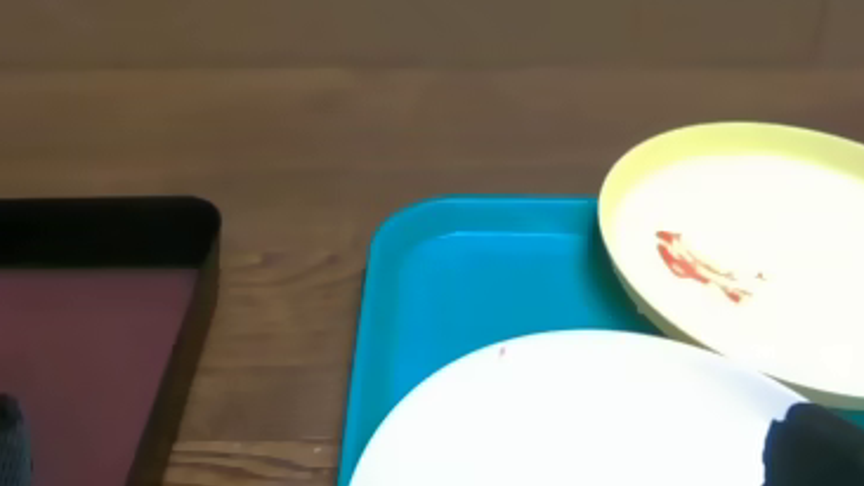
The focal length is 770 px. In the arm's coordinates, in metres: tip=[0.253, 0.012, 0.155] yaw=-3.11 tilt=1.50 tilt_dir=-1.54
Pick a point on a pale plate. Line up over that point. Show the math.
Pale plate: at (810, 260)
Spot straight below the gripper: below the picture
Gap right in the picture ≈ 0.200 m
Gap up in the picture ≈ 0.235 m
Picture right, in the arm's axes = (cos(yaw), sin(yaw)) = (cos(-3.11), sin(-3.11)) = (-1.000, -0.032)
Picture up, in the arm's axes = (-sin(yaw), cos(yaw)) = (0.032, -1.000)
Move = gap right * picture right + gap up * picture up = 0.200 * (-1.000, -0.032) + 0.235 * (0.032, -1.000) = (-0.192, -0.241) m
Goal = tip + move = (0.253, 0.012) + (-0.192, -0.241) = (0.061, -0.229) m
Length of the move = sqrt((-0.192)^2 + (-0.241)^2) = 0.308 m
Lined up already (within 0.02 m)? 0.308 >= 0.02, so no
